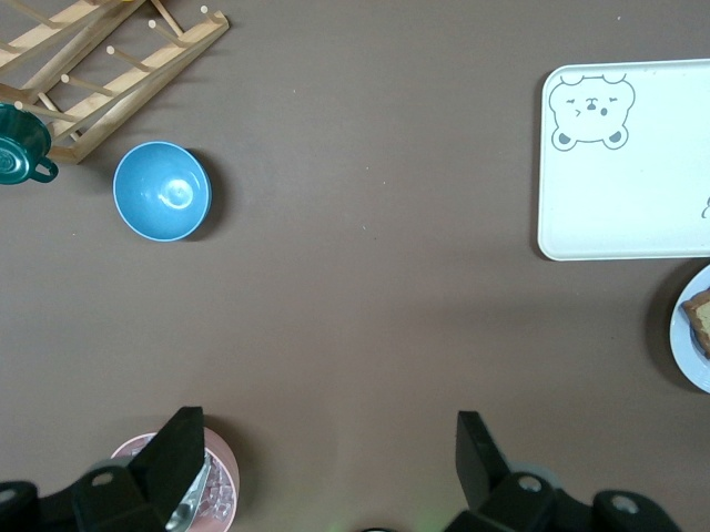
The width across the blue bowl at [161, 183] works out to 13.2 centimeters.
Looking through the camera, the blue bowl at [161, 183] is about 61.7 centimeters away.
